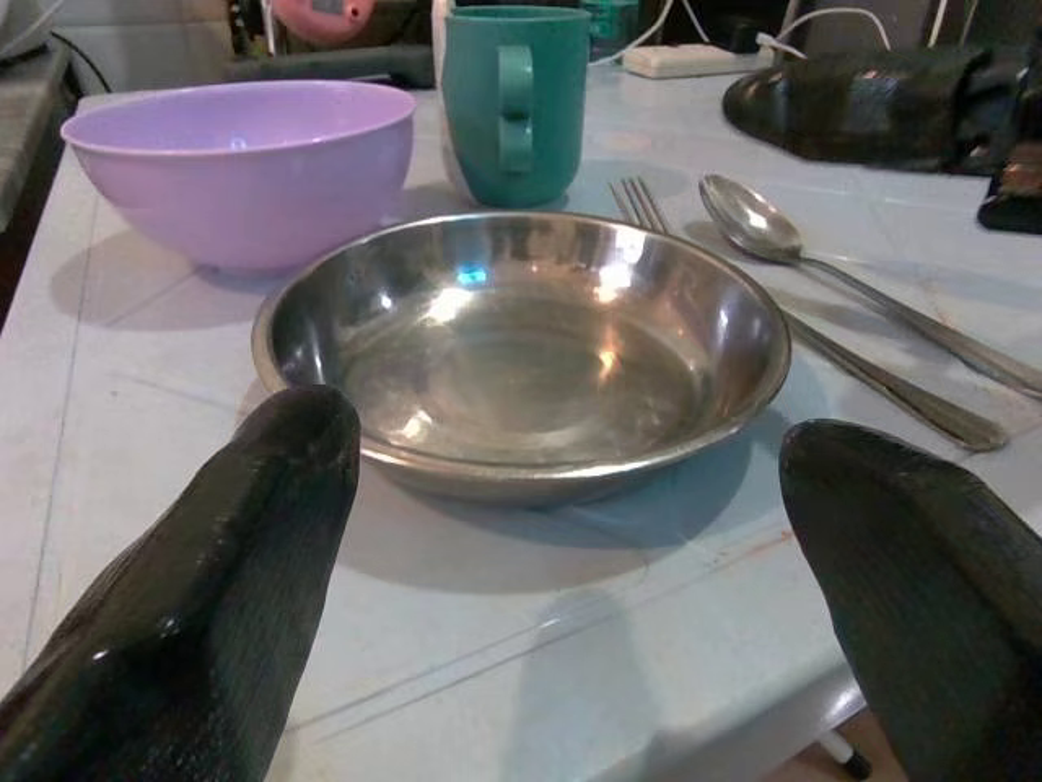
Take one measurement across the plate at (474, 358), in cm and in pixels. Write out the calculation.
Physical size ≈ 14.7 cm
Edges: (253, 358), (790, 358)
Apparent size = 790 - 253 = 537 px
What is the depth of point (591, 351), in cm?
23.3
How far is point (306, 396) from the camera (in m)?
0.090
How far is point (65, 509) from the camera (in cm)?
17.5
